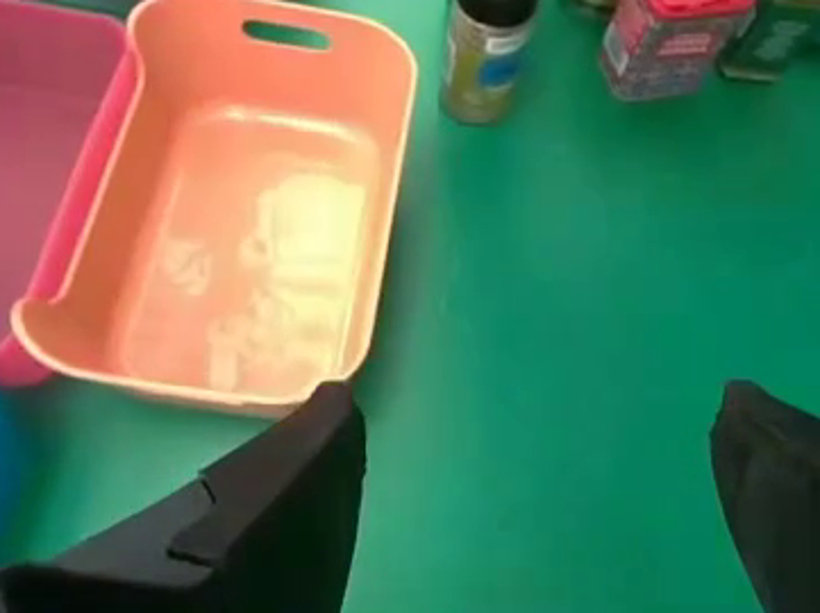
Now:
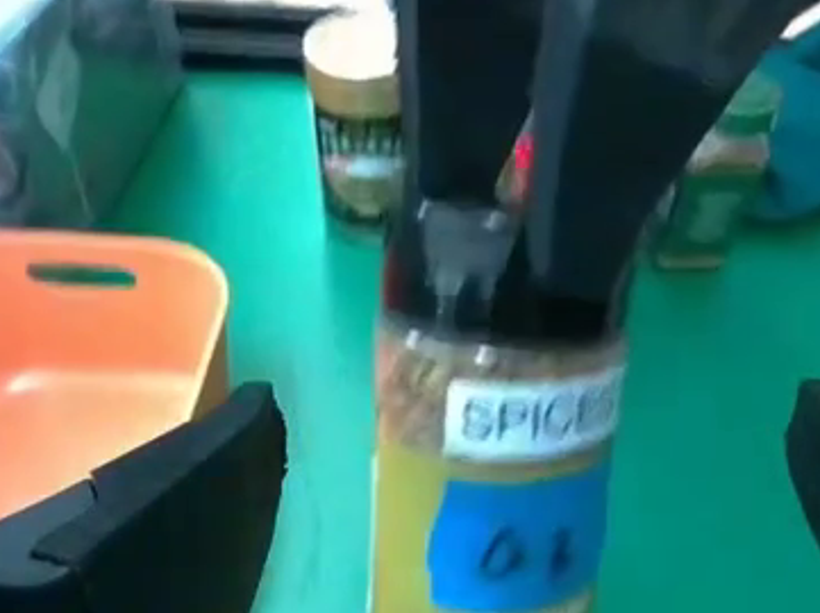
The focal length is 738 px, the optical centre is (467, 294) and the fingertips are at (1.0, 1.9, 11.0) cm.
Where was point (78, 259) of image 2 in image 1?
[284, 21]
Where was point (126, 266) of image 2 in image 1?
[323, 32]
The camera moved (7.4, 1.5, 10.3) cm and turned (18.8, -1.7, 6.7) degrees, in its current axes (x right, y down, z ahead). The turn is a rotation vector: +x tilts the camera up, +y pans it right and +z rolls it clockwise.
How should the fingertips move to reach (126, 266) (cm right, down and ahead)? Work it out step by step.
In image 1: (323, 32)
Lens distortion: small
Without the rotation = (323, 32) rotated by (-18.8, 1.7, -6.7) degrees = (339, 301)
Shift in x = 339 - 126 = 213 px
Pixels from centre = 339 - 467 = -128 px
Depth = (focal length * move right - pixels from centre * move ahead) / shift = (738 * 7.4 - (-128) * 10.3) / 213 = (5461.2 - (-1318.4)) / 213 = 6779.6 / 213 = 31.8 cm
Right of the camera = (x - centre x) * depth / focal length = (126 - 467) * 31.8 / 738 = -14.7 cm
Down from the camera = (y - centre y) * depth / focal length = (266 - 294) * 31.8 / 738 = -1.2 cm
Offset = (right, down, depth) - fingertips = (-14.7, -1.2, 31.8) - (1.0, 1.9, 11.0) = (-15.7, -3.1, 20.8) cm
Between the fingers? no
